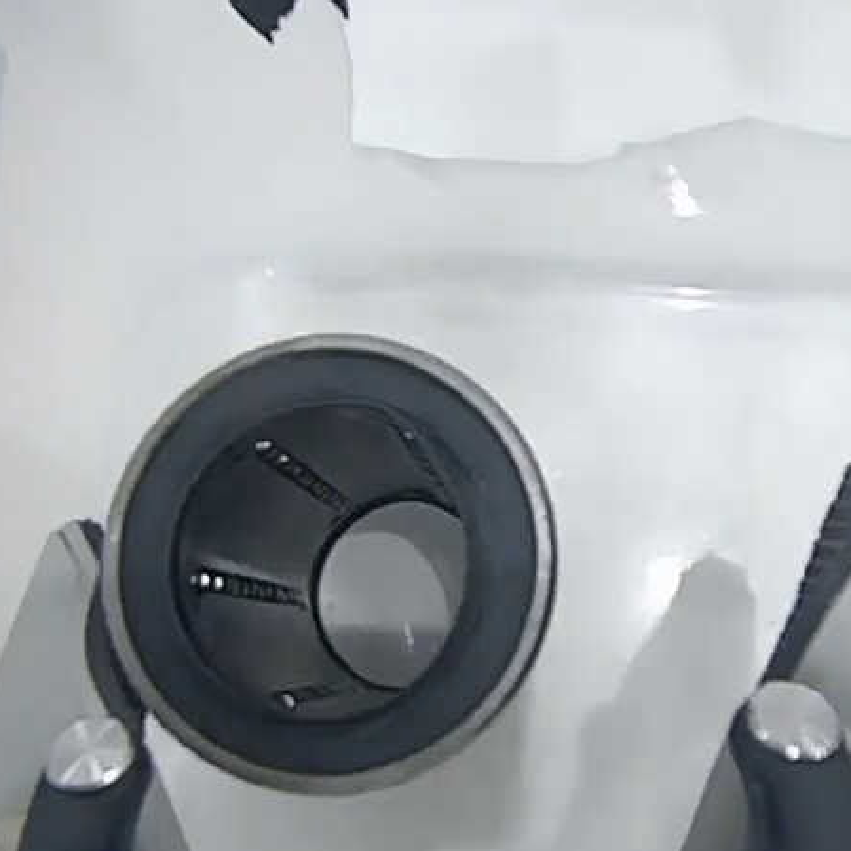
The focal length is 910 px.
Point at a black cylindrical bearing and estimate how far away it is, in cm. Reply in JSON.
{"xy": [399, 563], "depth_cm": 16.8}
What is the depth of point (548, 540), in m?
0.098
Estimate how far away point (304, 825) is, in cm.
16.6
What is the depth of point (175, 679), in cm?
10.0
